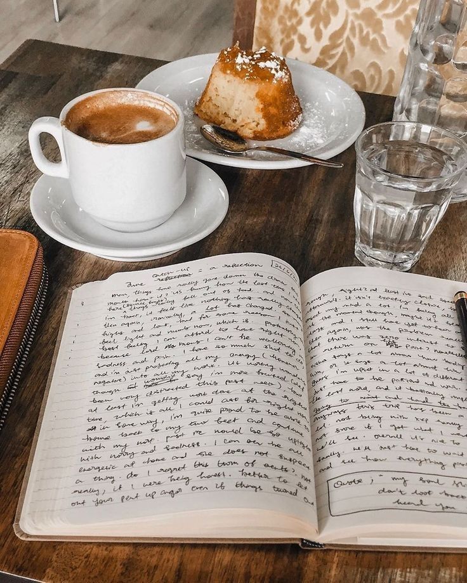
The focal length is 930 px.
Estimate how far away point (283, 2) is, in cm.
93.2
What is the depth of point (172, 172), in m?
0.591
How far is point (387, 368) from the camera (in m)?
0.524
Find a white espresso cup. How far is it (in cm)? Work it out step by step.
Position in the image: (119, 167)
Endpoints: (29, 137), (185, 189)
Size in the image = √((185 - 29)² + (189 - 137)²) = 164 px
Real size ≈ 10.4 cm
Depth = focal length · real size / size in the image = 930 · 10.4 / 164 = 59.0 cm
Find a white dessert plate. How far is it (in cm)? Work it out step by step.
Position in the image: (313, 129)
Endpoints: (136, 85), (363, 125)
Size in the image = √((363 - 136)² + (125 - 85)²) = 230 px
Real size ≈ 18.4 cm
Depth = focal length · real size / size in the image = 930 · 18.4 / 230 = 74.4 cm
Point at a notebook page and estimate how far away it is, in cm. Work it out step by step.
Position in the image: (177, 398)
Endpoints: (19, 523), (299, 304)
Size in the image = √((299 - 19)² + (523 - 304)²) = 355 px
Real size ≈ 19.2 cm
Depth = focal length · real size / size in the image = 930 · 19.2 / 355 = 50.3 cm
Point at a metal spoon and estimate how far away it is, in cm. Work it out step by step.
Position in the image: (242, 145)
Endpoints: (201, 132), (341, 167)
Size in the image = √((341 - 201)² + (167 - 132)²) = 144 px
Real size ≈ 10.8 cm
Depth = focal length · real size / size in the image = 930 · 10.8 / 144 = 69.8 cm
